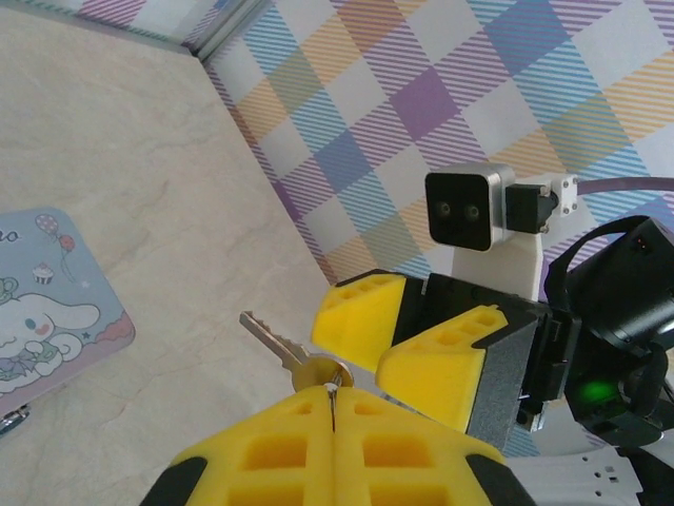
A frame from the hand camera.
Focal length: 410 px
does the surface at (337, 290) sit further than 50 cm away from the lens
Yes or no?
No

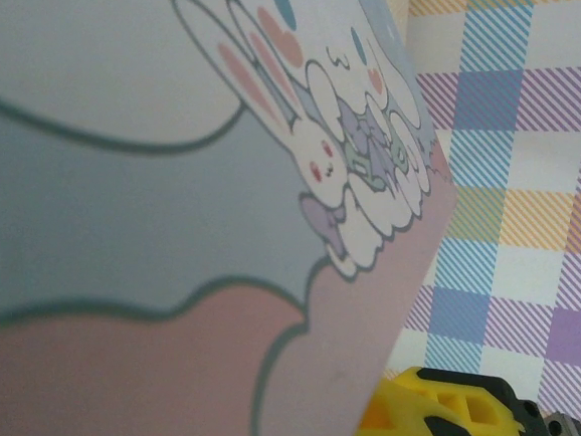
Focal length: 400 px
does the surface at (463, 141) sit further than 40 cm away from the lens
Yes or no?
Yes

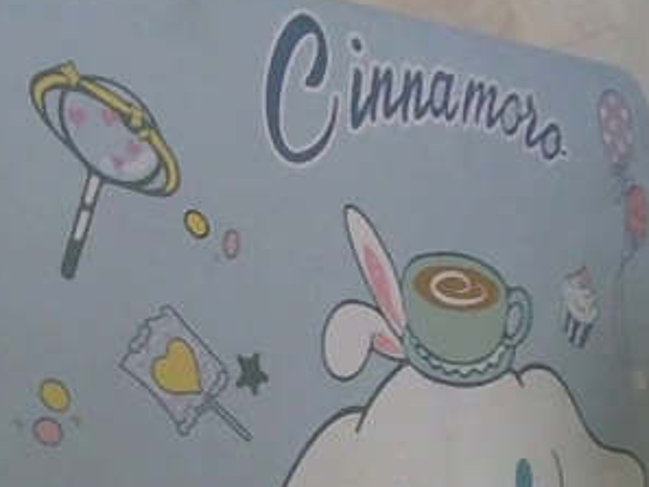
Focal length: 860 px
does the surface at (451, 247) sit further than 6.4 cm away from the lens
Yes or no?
Yes

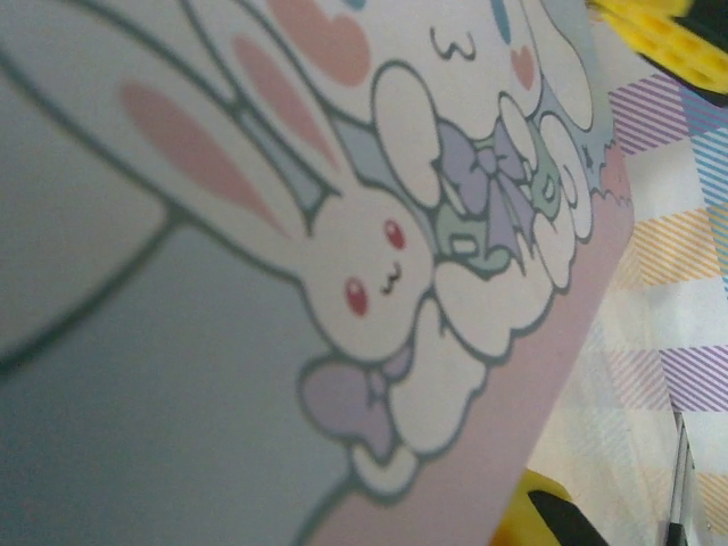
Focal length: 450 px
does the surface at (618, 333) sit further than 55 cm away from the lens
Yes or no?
No

